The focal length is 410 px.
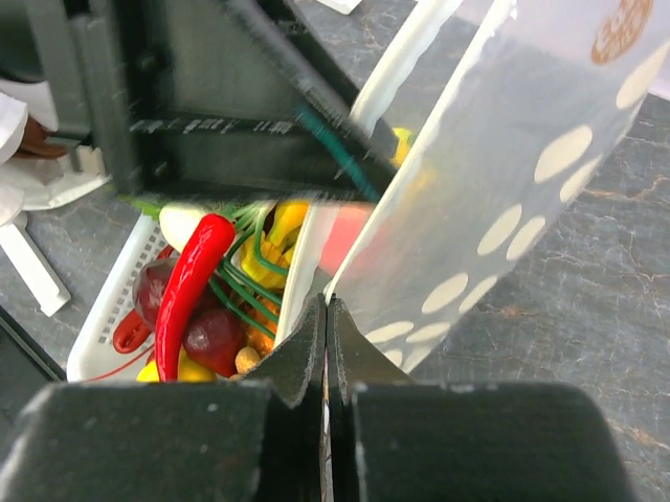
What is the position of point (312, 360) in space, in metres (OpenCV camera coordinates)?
(-0.004, 0.024, 0.089)

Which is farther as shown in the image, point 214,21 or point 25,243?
point 25,243

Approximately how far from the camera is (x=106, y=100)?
0.108 metres

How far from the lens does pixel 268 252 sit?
14.72 inches

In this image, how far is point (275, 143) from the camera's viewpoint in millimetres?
124

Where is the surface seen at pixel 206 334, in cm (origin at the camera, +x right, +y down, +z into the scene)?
(-10.5, 6.9, 34.0)

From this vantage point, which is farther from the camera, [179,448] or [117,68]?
[117,68]

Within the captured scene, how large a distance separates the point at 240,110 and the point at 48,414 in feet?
0.340

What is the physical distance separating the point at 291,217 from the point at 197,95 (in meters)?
0.278

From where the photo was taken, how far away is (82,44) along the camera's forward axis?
0.104 meters

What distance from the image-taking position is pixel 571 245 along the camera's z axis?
0.460m

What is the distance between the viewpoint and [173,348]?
0.334 meters

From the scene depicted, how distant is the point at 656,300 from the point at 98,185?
714 millimetres

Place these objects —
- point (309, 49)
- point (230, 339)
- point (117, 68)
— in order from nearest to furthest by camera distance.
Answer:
point (117, 68), point (309, 49), point (230, 339)

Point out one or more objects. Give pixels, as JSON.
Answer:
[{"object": "dotted clear bag", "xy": [503, 209]}]

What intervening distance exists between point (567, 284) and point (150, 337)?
45.1 centimetres

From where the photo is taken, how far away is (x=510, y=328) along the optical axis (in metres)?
0.443

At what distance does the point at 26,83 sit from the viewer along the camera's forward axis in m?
0.135
